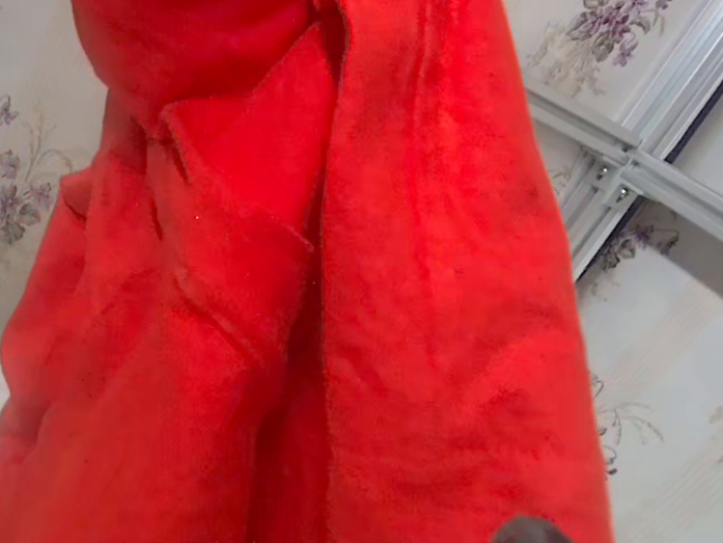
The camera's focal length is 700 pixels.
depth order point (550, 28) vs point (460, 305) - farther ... Point (550, 28).
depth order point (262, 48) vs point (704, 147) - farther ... Point (704, 147).
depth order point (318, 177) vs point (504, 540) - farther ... Point (318, 177).
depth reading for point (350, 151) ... 5.6 inches.
